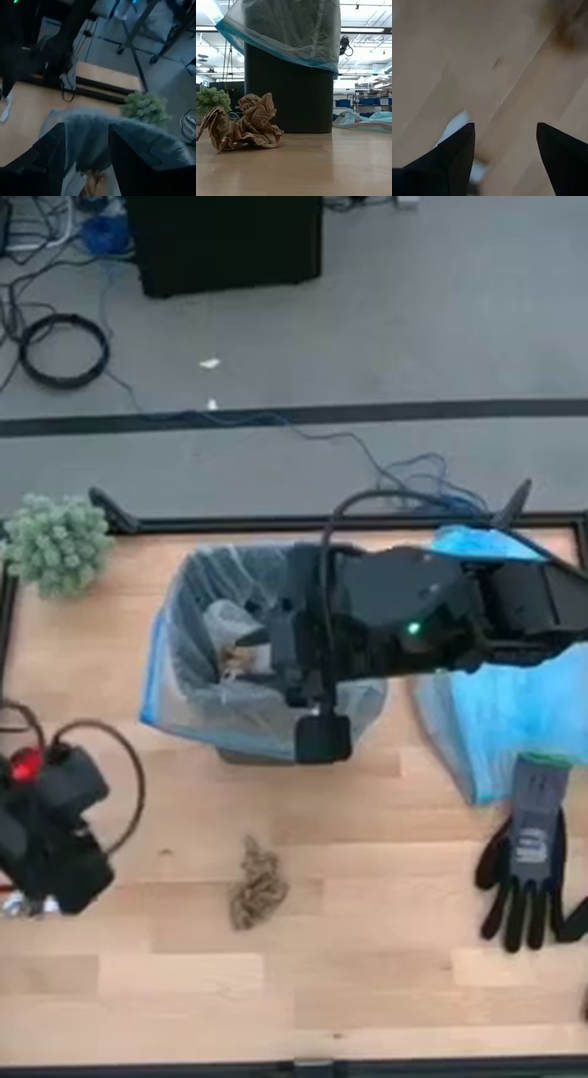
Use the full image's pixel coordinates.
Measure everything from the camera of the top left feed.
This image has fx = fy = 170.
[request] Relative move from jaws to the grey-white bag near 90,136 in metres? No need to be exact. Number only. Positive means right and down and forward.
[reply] [0.01, 0.07, 0.10]
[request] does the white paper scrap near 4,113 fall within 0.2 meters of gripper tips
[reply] No.
